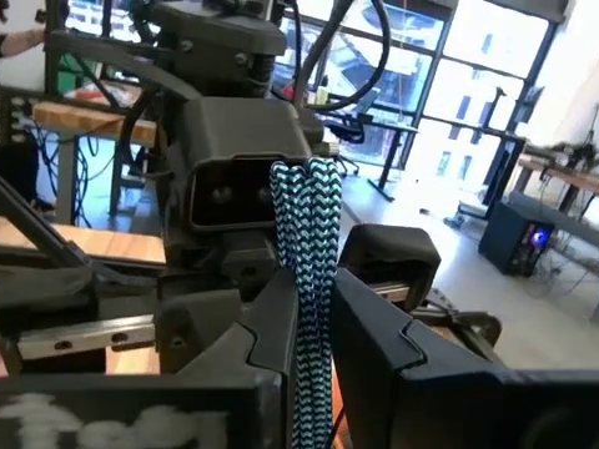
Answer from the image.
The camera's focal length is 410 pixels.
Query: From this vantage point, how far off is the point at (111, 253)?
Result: about 0.57m
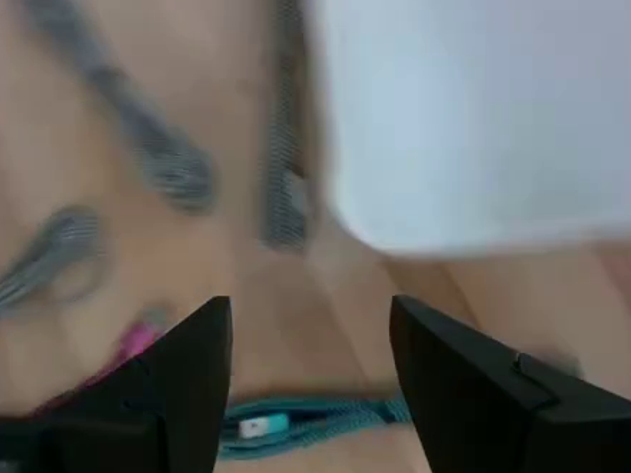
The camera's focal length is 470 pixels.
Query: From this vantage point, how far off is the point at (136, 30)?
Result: about 0.24m
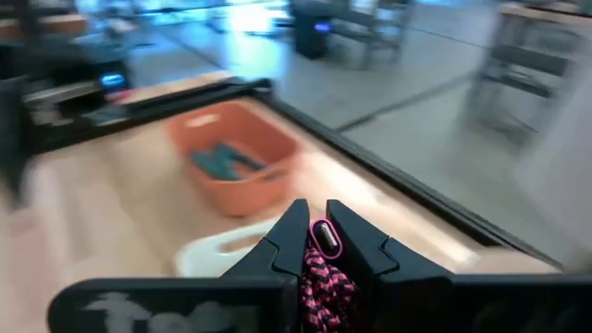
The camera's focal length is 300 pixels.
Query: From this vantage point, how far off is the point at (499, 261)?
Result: about 0.36m
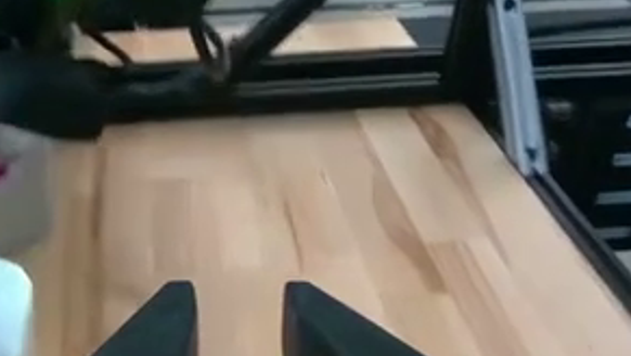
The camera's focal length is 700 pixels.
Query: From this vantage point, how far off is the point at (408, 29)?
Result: about 0.73m
